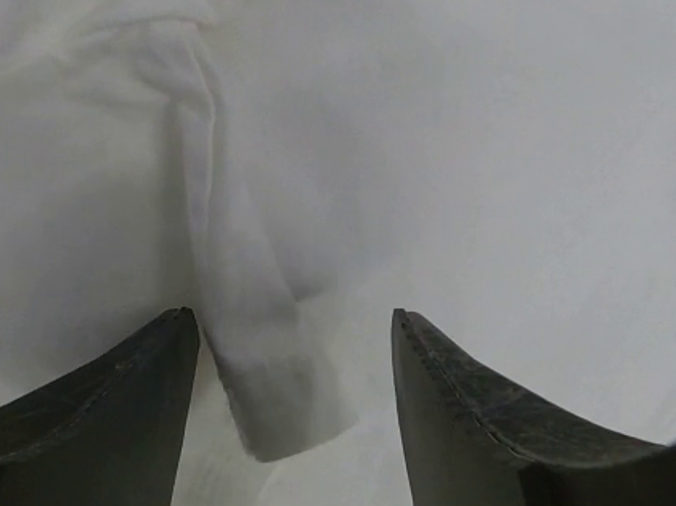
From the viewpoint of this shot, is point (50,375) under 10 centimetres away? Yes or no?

No

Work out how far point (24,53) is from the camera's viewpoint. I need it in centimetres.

11.8 centimetres

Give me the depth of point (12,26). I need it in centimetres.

11.6 centimetres

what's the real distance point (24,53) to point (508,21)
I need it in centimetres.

11.0 centimetres

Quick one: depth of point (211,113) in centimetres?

13.6 centimetres

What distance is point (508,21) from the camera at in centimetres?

15.5 centimetres

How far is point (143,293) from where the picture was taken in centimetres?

14.7 centimetres

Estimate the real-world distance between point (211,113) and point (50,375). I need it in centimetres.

7.2 centimetres

